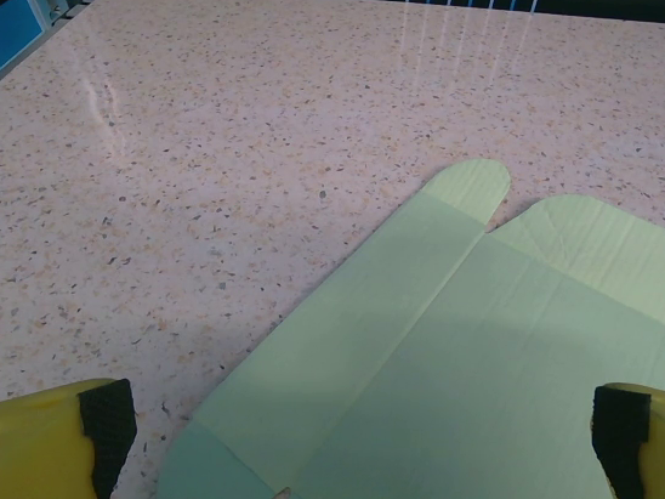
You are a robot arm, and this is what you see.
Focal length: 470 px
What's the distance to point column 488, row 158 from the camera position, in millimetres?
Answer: 258
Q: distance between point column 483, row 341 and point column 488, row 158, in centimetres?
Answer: 11.6
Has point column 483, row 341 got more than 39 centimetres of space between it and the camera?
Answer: no
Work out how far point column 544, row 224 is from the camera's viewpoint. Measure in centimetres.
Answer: 22.6
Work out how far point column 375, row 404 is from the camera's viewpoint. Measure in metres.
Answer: 0.170
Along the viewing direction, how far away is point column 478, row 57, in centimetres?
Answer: 33.3
